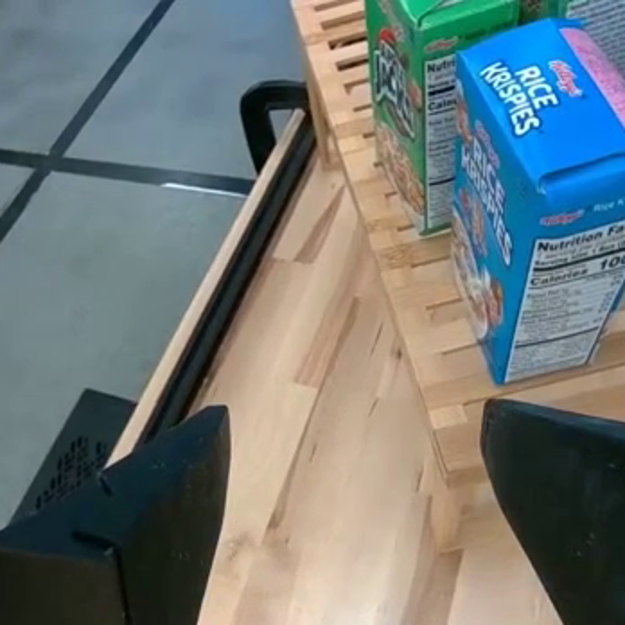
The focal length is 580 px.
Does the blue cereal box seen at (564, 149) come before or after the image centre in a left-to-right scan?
after
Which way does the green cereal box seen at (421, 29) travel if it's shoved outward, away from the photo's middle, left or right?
right
